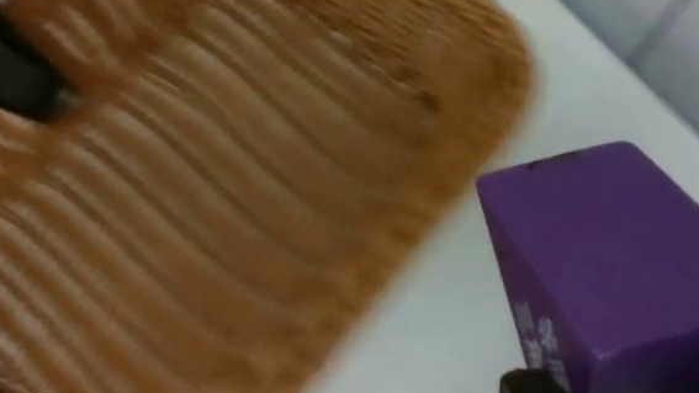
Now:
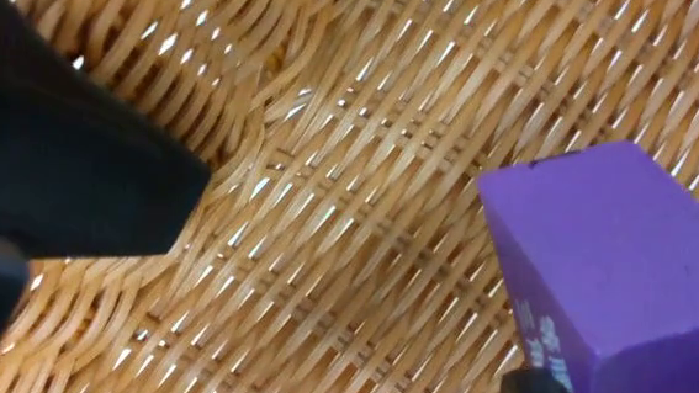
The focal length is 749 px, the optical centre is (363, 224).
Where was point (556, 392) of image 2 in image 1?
on the gripper
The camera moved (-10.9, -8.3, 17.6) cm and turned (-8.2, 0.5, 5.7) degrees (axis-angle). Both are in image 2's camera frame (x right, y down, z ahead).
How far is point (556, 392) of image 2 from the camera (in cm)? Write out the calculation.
Match in image 1: it moves with the camera, so can't triangulate
Estimated depth: about 10.6 cm
